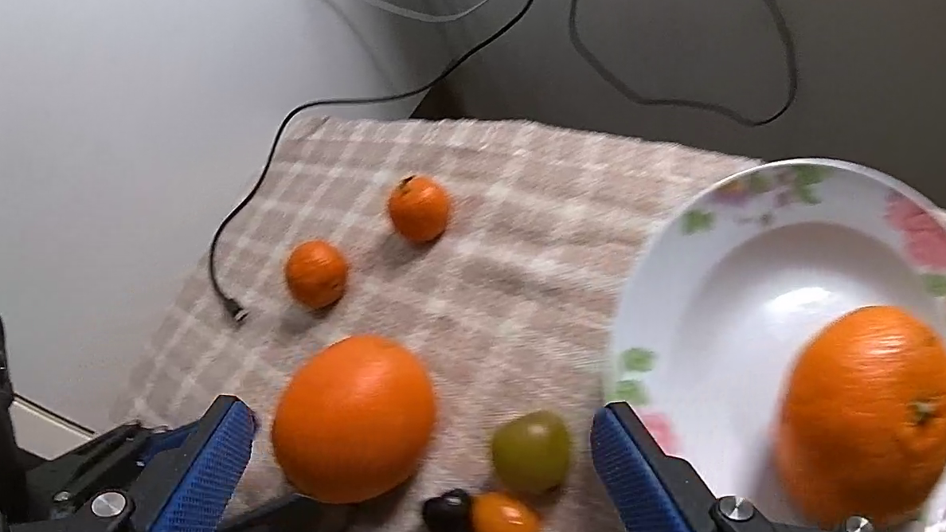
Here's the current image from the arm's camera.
Operator: Check which of the large orange located at column 355, row 416 and the small orange fruit located at column 416, row 203 is farther from the camera.
Robot: small orange fruit
Operator: Verify: width of the small orange fruit located at column 416, row 203 > 0.081 metres? Write 1 for yes and 0 for no.
Robot: 0
Operator: Measure the white flowered plate located at column 797, row 243 to the small orange fruit located at column 416, row 203, straight line. Give it in m. Just the number.
Robot: 0.198
